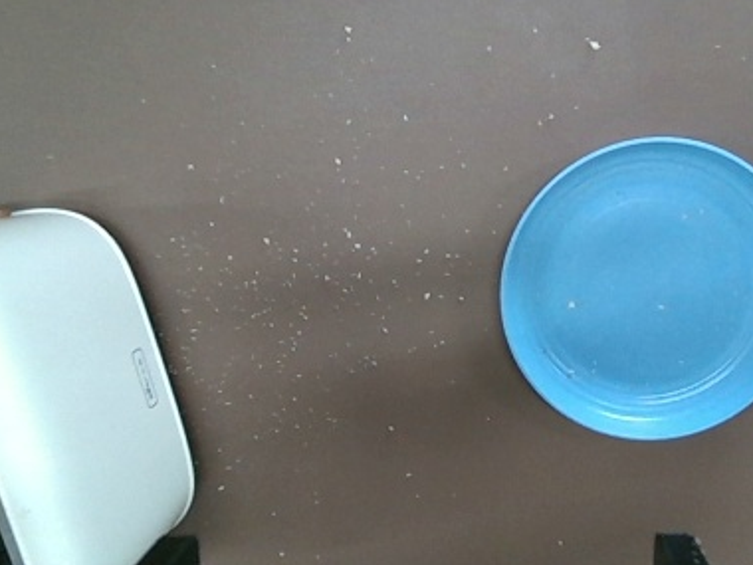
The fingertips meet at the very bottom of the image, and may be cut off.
Input: where's the blue plate at column 658, row 266 from the tool tip, lateral vertical and depth
No need to be exact. Don't use digits.
Output: five inches right; one inch up; fourteen inches forward
Input: What forward advance puts the fingertips level with the toaster at column 2, row 371? No need to be exact. Don't use digits.
Output: seven inches
Input: The toaster at column 2, row 371 is on the left or the right of the end effector?
Output: left
